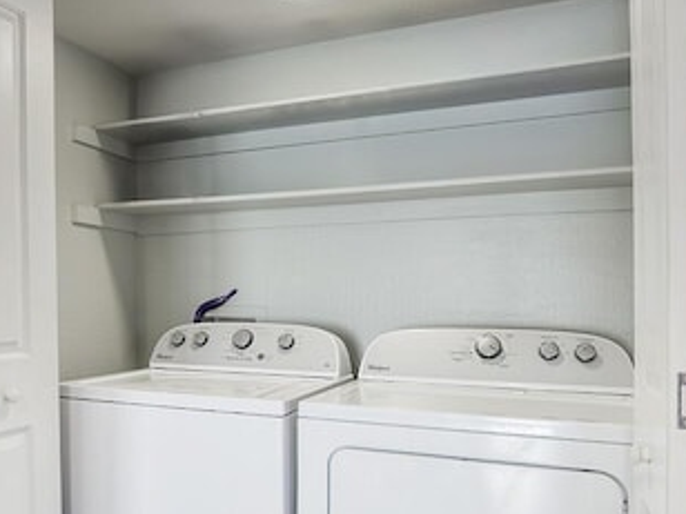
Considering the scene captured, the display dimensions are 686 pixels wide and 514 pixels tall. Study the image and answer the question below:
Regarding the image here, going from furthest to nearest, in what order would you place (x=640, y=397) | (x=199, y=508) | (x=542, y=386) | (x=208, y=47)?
(x=208, y=47)
(x=542, y=386)
(x=199, y=508)
(x=640, y=397)

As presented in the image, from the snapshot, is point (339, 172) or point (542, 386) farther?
point (339, 172)

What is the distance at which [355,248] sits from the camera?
2.49 meters

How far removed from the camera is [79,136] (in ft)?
7.67

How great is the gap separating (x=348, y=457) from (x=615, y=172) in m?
1.12

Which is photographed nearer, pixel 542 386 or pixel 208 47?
pixel 542 386

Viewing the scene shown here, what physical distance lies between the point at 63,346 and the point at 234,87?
4.30 ft

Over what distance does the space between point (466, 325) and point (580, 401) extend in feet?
1.92

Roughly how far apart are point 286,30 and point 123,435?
1.64m

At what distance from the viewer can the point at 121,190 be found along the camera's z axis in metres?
2.65

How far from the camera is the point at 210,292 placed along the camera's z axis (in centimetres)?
264

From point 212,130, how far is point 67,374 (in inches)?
46.3

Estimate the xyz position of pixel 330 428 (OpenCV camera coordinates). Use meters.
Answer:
(-0.04, 0.44, 1.57)

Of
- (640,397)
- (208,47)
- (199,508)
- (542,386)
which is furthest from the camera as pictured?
(208,47)

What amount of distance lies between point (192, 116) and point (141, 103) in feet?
2.01

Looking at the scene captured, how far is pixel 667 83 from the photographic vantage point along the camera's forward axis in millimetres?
1074

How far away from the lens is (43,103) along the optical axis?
1.68m

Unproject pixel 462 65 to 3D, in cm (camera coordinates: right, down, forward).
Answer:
(40, -69, 244)

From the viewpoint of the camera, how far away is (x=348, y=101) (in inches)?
88.7

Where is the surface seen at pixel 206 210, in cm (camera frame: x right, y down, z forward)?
(-60, -20, 258)

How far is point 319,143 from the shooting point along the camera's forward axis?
8.47 feet

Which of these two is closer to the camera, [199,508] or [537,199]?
[199,508]

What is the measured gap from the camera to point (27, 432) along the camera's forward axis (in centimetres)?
157
